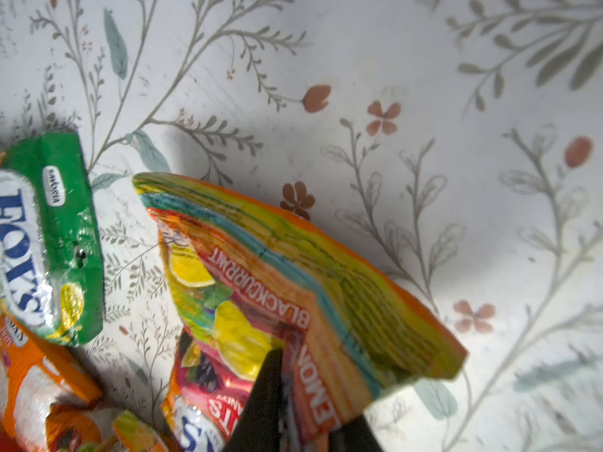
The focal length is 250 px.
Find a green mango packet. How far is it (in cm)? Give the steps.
Position in the image: (29, 264)
Edges: (29, 138), (29, 328)
Apparent span = 328 − 138 = 190 px
Actual span ≈ 11.8 cm
Distance from the camera = focal length × actual span / apparent span = 250 × 11.8 / 190 = 15.5 cm
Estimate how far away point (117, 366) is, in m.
0.215
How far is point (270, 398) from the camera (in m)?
0.063
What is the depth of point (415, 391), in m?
0.110
